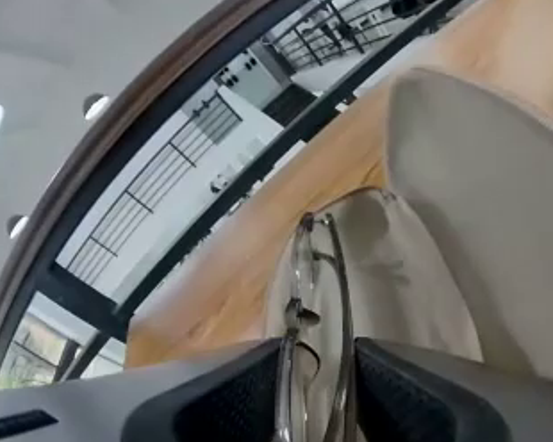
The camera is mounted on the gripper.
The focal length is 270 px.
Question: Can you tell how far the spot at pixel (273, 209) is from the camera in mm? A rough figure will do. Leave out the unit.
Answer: 302

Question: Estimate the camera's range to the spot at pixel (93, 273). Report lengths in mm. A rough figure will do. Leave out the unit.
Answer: 5195

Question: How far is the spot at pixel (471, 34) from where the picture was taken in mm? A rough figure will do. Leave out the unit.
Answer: 249

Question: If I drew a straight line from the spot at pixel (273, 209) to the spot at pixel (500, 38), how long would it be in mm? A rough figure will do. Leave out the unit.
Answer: 339

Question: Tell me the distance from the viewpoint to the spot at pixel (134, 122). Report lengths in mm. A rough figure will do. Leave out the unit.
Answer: 374

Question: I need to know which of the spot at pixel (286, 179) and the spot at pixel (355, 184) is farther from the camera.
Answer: spot at pixel (286, 179)

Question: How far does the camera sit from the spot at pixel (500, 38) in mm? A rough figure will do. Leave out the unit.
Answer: 203

